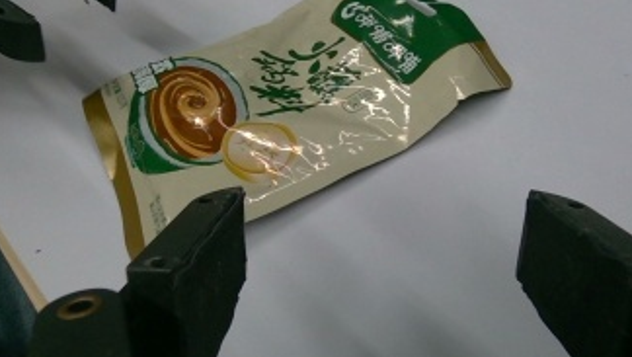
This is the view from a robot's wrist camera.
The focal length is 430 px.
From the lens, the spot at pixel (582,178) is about 0.149 m away.
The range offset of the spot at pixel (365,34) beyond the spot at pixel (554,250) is 0.126 m.
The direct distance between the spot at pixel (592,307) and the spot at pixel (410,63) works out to 0.143 m.
